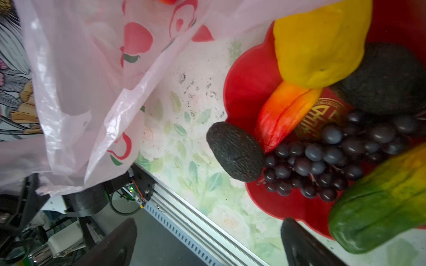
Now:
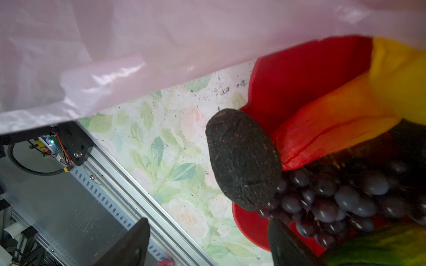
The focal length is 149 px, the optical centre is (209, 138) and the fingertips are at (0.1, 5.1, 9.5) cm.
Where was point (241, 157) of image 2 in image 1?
[225, 144]
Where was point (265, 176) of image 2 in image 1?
[245, 152]
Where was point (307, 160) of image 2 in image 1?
[280, 137]
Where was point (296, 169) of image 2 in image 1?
[277, 145]
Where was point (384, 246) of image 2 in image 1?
[367, 181]
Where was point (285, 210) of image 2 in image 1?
[280, 178]
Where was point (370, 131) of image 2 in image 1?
[307, 102]
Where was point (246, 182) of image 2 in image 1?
[233, 159]
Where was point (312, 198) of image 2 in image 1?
[294, 162]
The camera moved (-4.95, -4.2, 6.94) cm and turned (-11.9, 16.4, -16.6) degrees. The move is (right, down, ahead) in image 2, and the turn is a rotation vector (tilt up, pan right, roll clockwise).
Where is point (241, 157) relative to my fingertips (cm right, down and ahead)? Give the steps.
Same point in image 1: (225, 144)
Lens distortion: small
With the camera's turn undone = (225, 144) rotated by (11.9, -16.4, 16.6) degrees = (185, 111)
Parallax in x = 185 - 241 = -56 px
Pixels from centre = 185 - 209 = -24 px
Depth = (focal length * move right - pixels from centre * move ahead) / parallax = (149 * (-4.95) - (-24) * 6.94) / (-56) = (-737.55 - (-166.56)) / (-56) = -570.99 / (-56) = 10.2 cm
Right of the camera = (x - centre x) * depth / focal length = (241 - 209) * 10.2 / 149 = 2.2 cm
Down from the camera = (y - centre y) * depth / focal length = (157 - 138) * 10.2 / 149 = 1.3 cm
Offset = (right, down, depth) - fingertips = (2.2, 1.3, 10.2) - (0.1, 5.1, 9.5) = (2.1, -3.8, 0.7) cm
Would the fingertips close on that exact spot? no
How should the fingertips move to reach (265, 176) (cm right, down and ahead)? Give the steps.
Same point in image 1: (245, 152)
Lens distortion: small
With the camera's turn undone = (245, 152) rotated by (11.9, -16.4, 16.6) degrees = (201, 125)
Parallax in x = 201 - 265 = -64 px
Pixels from centre = 201 - 209 = -8 px
Depth = (focal length * move right - pixels from centre * move ahead) / parallax = (149 * (-4.95) - (-8) * 6.94) / (-64) = (-737.55 - (-55.52)) / (-64) = -682.03 / (-64) = 10.7 cm
Right of the camera ≈ 4.0 cm
Down from the camera ≈ 2.5 cm
Offset = (right, down, depth) - fingertips = (4.0, 2.5, 10.7) - (0.1, 5.1, 9.5) = (3.9, -2.6, 1.2) cm
Would the fingertips close on that exact spot? no
